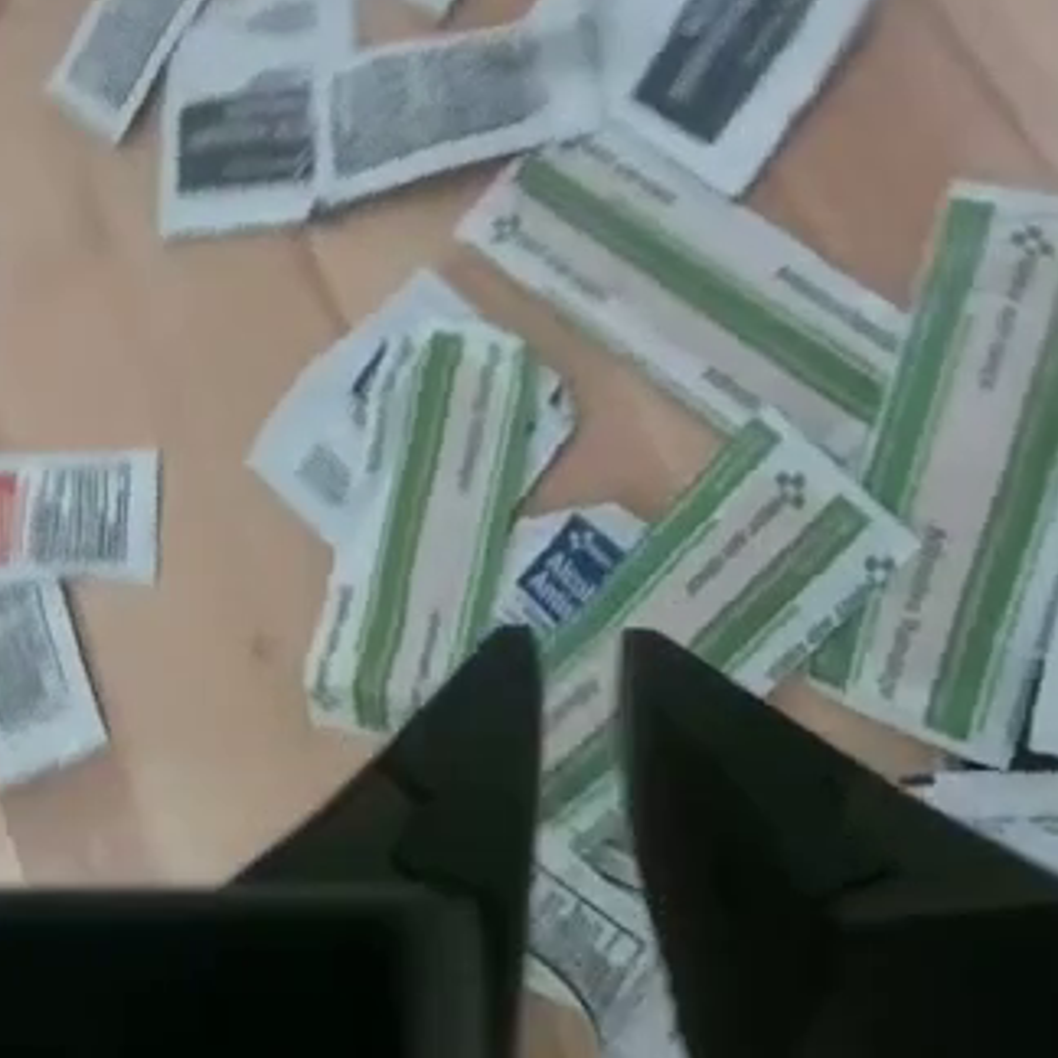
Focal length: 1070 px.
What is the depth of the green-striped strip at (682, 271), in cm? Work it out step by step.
Physical size ≈ 7.9 cm
Endpoints: (525, 167), (879, 401)
Size in pixels = sqrt((879 - 525)^2 + (401 - 167)^2) = 424 px
Distance = focal length * physical size / size in pixels = 1070 * 7.9 / 424 = 19.9 cm
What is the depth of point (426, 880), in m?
0.059
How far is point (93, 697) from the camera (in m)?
0.239
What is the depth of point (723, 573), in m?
0.186
